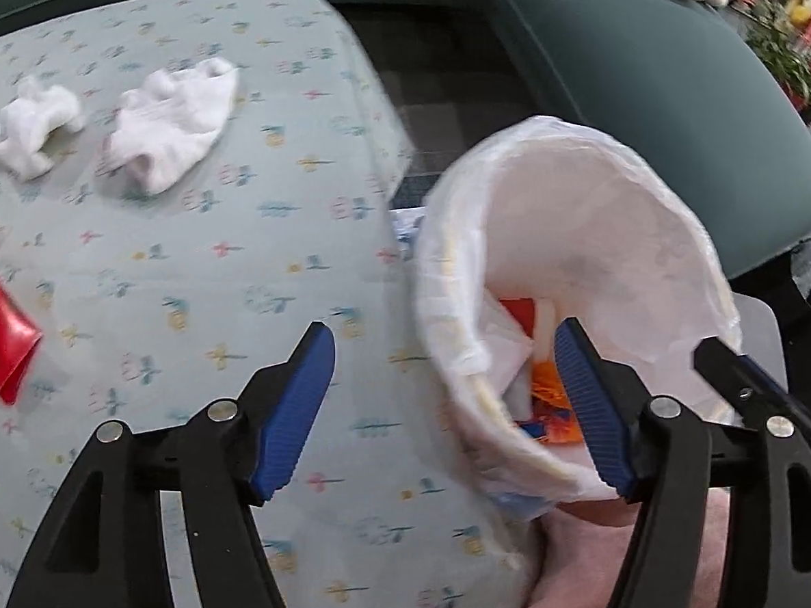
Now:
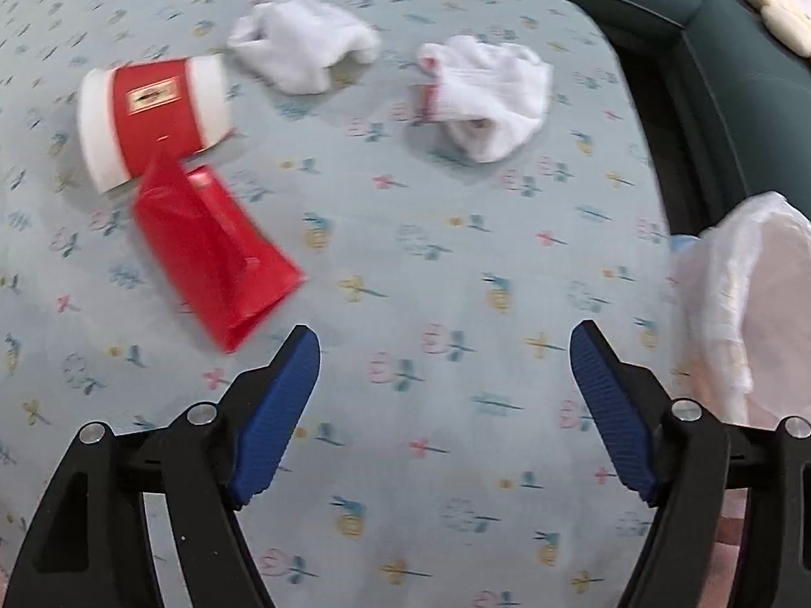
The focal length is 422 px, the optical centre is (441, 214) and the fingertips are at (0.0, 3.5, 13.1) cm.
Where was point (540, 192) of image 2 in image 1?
[218, 203]
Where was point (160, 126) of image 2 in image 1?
out of view
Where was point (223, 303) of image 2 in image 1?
out of view
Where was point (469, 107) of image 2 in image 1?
[128, 149]
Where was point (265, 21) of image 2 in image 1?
[5, 122]
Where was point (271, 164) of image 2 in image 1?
[18, 246]
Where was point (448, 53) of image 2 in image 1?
[139, 94]
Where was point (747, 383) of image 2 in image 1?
[477, 357]
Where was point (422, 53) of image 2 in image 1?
[119, 103]
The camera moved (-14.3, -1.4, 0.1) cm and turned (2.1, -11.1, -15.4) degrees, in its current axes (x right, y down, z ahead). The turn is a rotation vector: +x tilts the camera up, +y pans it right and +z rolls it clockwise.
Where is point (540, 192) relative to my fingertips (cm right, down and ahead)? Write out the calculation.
Match in image 1: (218, 203)
Lens distortion: too large to triangulate
Estimated depth ≈ 25.1 cm
Right of the camera = (x - centre x) · depth / focal length = (540 - 441) · 25.1 / 422 = 5.9 cm
Down from the camera = (y - centre y) · depth / focal length = (192 - 214) · 25.1 / 422 = -1.3 cm
Offset = (right, down, depth) - fingertips = (5.9, -1.3, 25.1) - (0.0, 3.5, 13.1) = (5.9, -4.8, 12.0) cm
Between the fingers? no
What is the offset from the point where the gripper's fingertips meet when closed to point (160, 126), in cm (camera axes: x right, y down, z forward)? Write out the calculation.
Match in image 1: out of view, so can't triangulate
Estimated depth ≈ 18.3 cm
Right of the camera ≈ -14.9 cm
Down from the camera ≈ -4.7 cm
Offset = (right, down, depth) - fingertips = (-14.9, -4.7, 18.3) - (0.0, 3.5, 13.1) = (-14.9, -8.2, 5.2) cm
Between the fingers? no
